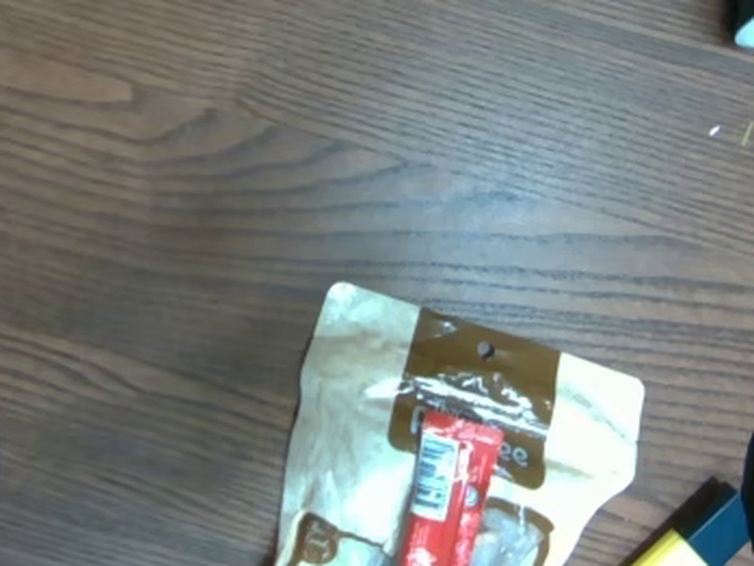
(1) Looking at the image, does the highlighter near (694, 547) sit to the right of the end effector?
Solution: Yes
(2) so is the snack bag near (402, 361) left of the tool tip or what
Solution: No
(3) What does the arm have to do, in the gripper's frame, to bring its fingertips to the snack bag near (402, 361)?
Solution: Right: 1.9 centimetres, down: 13.2 centimetres, forward: 18.1 centimetres
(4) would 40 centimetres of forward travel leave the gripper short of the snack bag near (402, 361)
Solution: No
